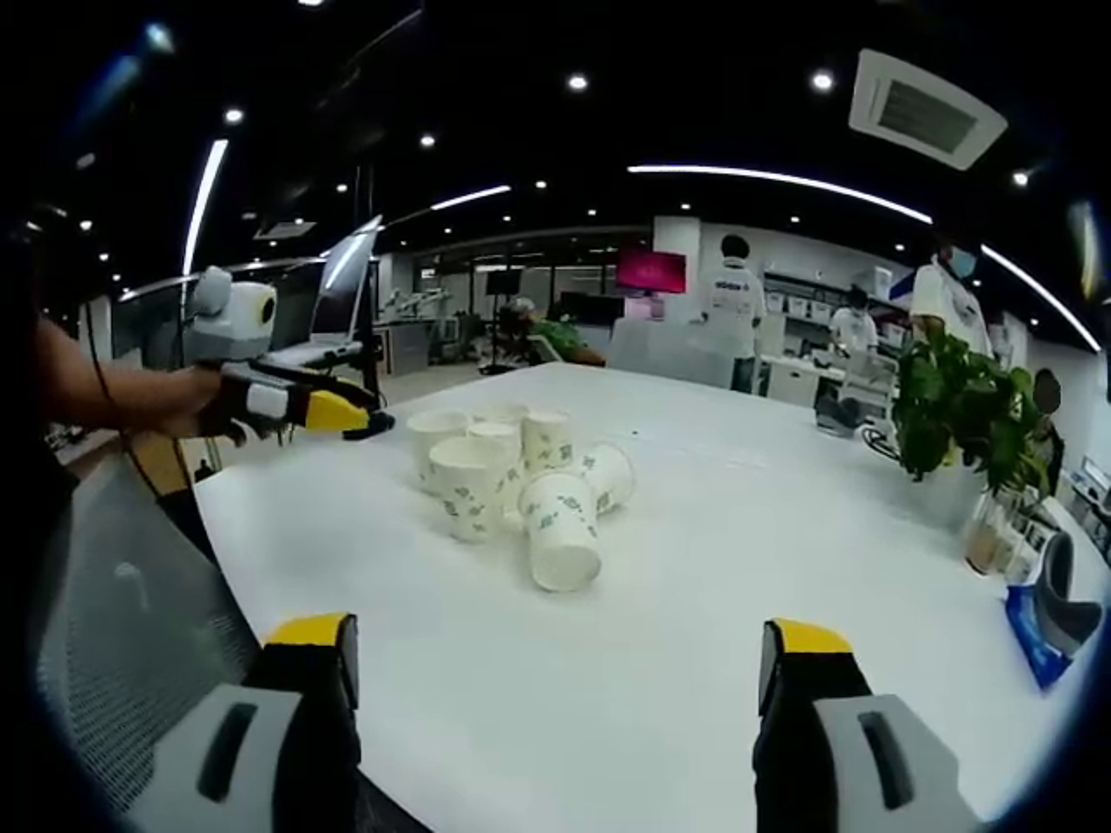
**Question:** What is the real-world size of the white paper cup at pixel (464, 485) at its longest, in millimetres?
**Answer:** 100 millimetres

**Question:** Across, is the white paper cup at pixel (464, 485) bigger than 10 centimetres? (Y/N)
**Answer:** N

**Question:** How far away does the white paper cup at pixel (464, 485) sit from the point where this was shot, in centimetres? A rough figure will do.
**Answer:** 31 centimetres

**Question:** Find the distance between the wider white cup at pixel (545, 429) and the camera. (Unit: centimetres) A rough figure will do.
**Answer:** 41 centimetres

